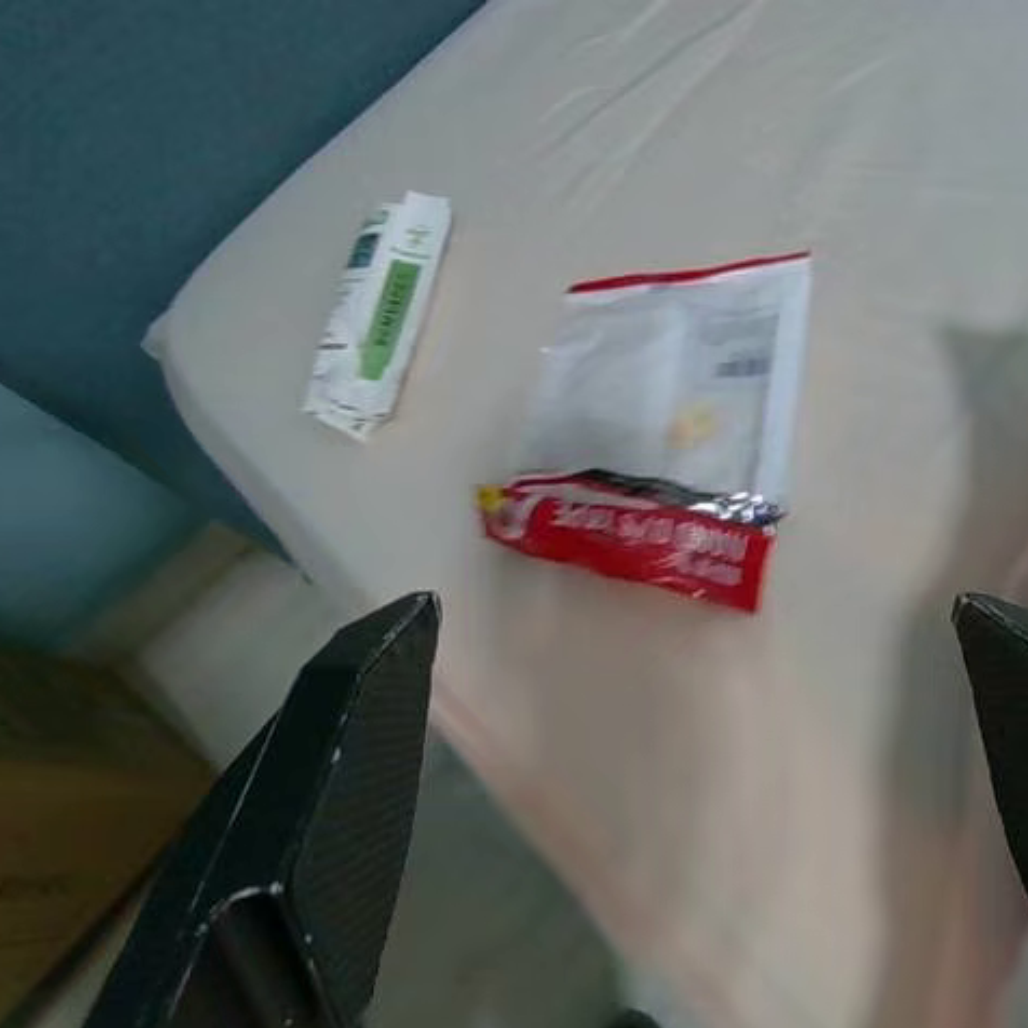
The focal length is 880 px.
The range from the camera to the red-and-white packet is 37.8 cm.
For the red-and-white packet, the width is 12.5 cm.
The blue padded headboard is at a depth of 44.5 cm.
